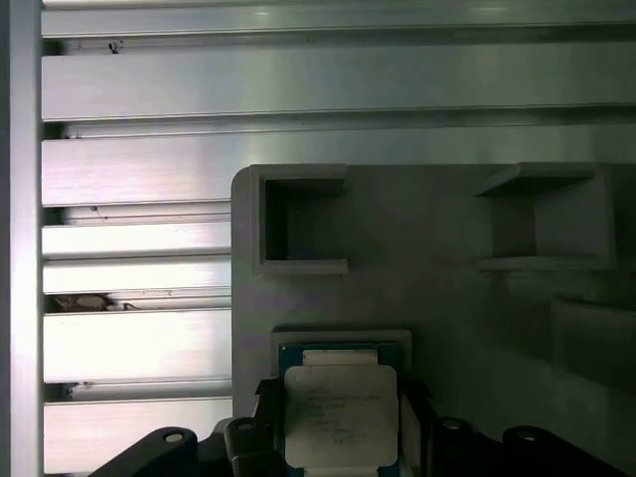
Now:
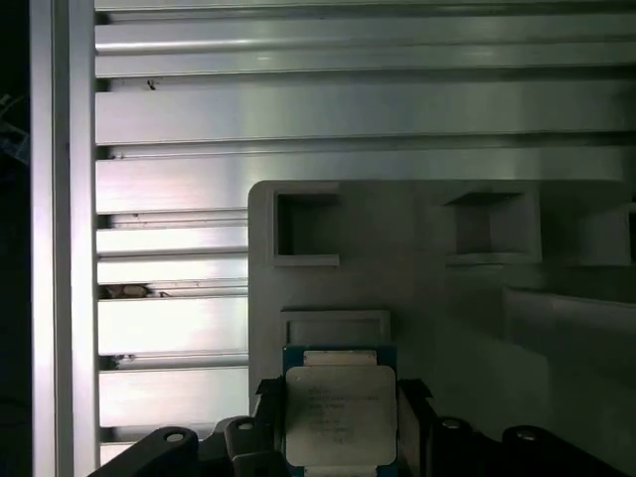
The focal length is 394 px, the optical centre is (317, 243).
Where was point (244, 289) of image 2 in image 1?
[227, 300]
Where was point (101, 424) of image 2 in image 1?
[46, 470]
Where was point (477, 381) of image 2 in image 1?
[519, 416]
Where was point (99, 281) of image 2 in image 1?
[46, 290]
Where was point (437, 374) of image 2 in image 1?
[469, 407]
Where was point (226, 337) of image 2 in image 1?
[204, 360]
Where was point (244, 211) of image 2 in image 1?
[228, 203]
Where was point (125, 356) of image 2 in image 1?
[80, 383]
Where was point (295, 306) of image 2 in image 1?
[291, 325]
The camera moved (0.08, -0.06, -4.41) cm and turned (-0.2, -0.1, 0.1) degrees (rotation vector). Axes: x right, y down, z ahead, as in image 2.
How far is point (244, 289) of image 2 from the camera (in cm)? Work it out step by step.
In image 1: (227, 300)
Lens distortion: small
Without the rotation = (227, 300) rotated by (0.2, 0.1, -0.1) degrees = (228, 299)
Shift in x = 228 - 244 = -16 px
Pixels from centre = 228 - 317 = -89 px
Depth = (focal length × move right - pixels from centre × move ahead) / shift = (394 × 0.08 - (-89) × (-4.41)) / (-16) = (31.52 - 392.49) / (-16) = -360.97 / (-16) = 22.6 cm
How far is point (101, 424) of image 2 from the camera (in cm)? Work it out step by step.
In image 1: (46, 470)
Lens distortion: small
Without the rotation = (46, 470) rotated by (0.2, 0.1, -0.1) degrees = (48, 468)
Shift in x = 48 - 101 = -53 px
Pixels from centre = 48 - 317 = -269 px
Depth = (focal length × move right - pixels from centre × move ahead) / shift = (394 × 0.08 - (-269) × (-4.41)) / (-53) = (31.52 - 1186.29) / (-53) = -1154.77 / (-53) = 21.8 cm
